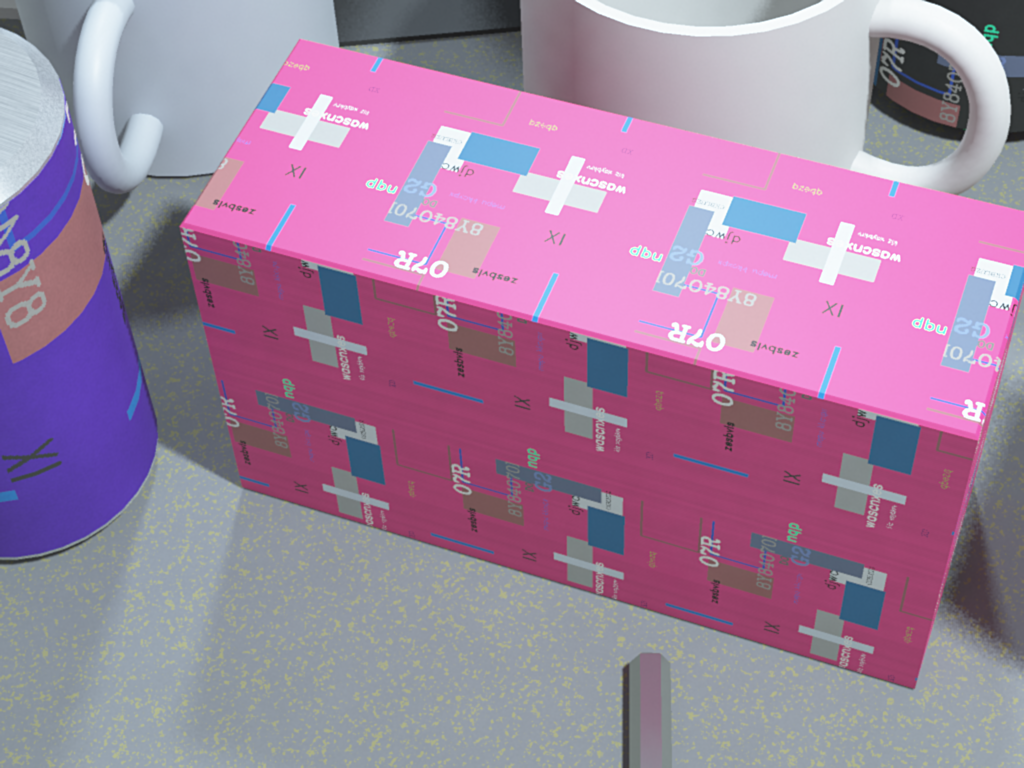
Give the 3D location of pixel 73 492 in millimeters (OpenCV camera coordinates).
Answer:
(-103, 26, 473)

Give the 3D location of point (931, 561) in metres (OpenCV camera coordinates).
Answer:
(0.088, 0.037, 0.418)

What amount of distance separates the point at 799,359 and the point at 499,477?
8.7 cm

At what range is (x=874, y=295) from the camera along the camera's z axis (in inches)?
15.95

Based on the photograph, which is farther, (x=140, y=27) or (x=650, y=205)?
(x=140, y=27)

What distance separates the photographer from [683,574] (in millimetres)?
457

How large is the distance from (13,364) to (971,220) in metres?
0.206

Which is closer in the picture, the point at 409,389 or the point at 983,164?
the point at 409,389

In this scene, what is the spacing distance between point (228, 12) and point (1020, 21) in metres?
0.207

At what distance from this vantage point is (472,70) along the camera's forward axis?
0.591 m

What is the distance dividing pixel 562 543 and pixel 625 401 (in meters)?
0.062

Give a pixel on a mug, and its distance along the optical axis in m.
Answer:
(166, 75), 0.535 m

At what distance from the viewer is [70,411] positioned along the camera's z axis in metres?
0.454

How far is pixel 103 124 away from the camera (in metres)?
0.503

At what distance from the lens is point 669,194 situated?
424mm

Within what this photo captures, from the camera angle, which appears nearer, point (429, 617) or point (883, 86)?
point (429, 617)

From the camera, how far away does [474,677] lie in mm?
465

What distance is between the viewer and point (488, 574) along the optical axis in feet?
1.582
